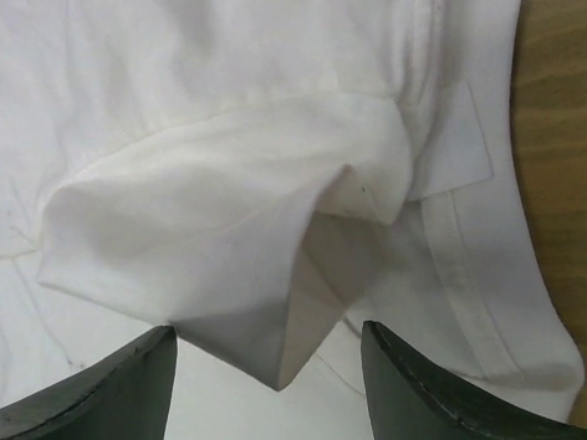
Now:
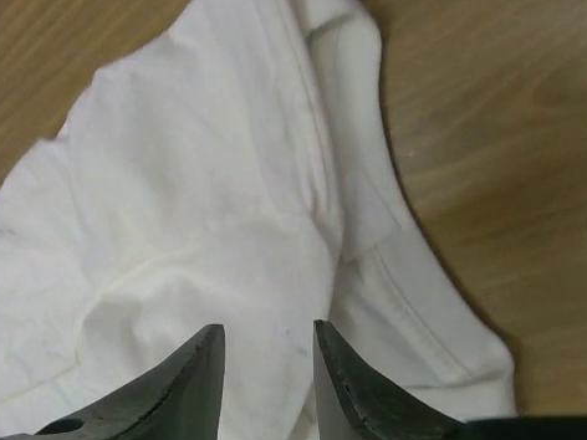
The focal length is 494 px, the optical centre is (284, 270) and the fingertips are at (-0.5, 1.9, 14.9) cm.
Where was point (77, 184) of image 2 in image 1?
[77, 16]
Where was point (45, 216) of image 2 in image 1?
[30, 55]
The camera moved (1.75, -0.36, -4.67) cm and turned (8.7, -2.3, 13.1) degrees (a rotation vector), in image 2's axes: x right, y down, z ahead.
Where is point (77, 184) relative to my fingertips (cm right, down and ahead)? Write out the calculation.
In image 1: (77, 16)
Lens distortion: small
With the camera's turn undone = (77, 16) rotated by (-8.7, 2.3, -13.1) degrees = (70, 154)
Disparity in y = 154 − 184 = -30 px
Pixels from centre = 154 − 270 = -116 px
Depth = (focal length × move down − pixels from centre × move ahead) / disparity = (494 × (-0.36) − (-116) × (-4.67)) / (-30) = (-177.84 − 541.72) / (-30) = -719.56 / (-30) = 24.0 cm
Right of the camera = (x − centre x) × depth / focal length = (77 − 284) × 24.0 / 494 = -10.1 cm
Down from the camera = (y − centre y) × depth / focal length = (184 − 270) × 24.0 / 494 = -4.2 cm
Offset = (right, down, depth) − fingertips = (-10.1, -4.2, 24.0) − (-0.5, 1.9, 14.9) = (-9.6, -6.1, 9.1) cm
Would the fingertips close on that exact spot? no
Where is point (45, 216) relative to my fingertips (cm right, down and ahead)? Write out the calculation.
In image 1: (30, 55)
Lens distortion: small
With the camera's turn undone = (30, 55) rotated by (-8.7, 2.3, -13.1) degrees = (34, 198)
Disparity in y = 198 − 216 = -18 px
Pixels from centre = 198 − 270 = -72 px
Depth = (focal length × move down − pixels from centre × move ahead) / disparity = (494 × (-0.36) − (-72) × (-4.67)) / (-18) = (-177.84 − 336.24) / (-18) = -514.08 / (-18) = 28.6 cm
Right of the camera ≈ -14.0 cm
Down from the camera ≈ -3.2 cm
Offset = (right, down, depth) − fingertips = (-14.0, -3.2, 28.6) − (-0.5, 1.9, 14.9) = (-13.5, -5.1, 13.7) cm
Would the fingertips close on that exact spot? no
